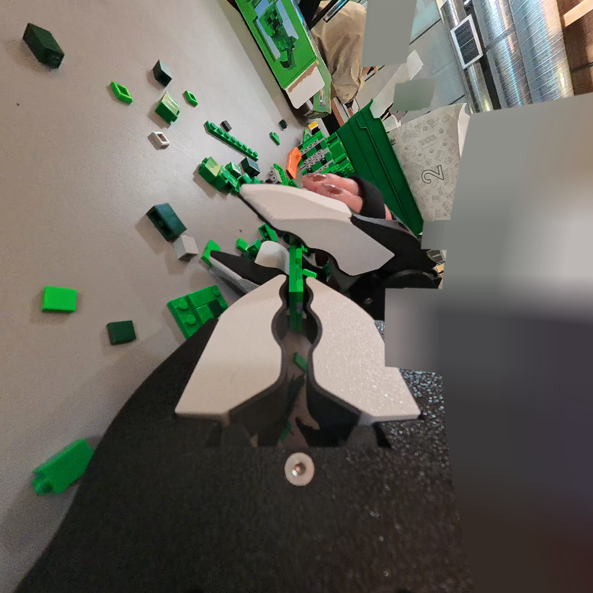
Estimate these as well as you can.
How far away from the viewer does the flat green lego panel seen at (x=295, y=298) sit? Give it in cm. From the lens, the flat green lego panel seen at (x=295, y=298) is about 11.8 cm away.
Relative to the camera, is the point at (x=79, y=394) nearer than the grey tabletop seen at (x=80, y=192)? yes
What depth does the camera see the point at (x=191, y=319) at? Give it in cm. The distance from the camera to the point at (x=191, y=319) is 11.9 cm.
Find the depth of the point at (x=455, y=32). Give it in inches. The point at (x=455, y=32) sits 178.0 in from the camera.
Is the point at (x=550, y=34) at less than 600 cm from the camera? yes
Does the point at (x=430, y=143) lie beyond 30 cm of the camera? yes
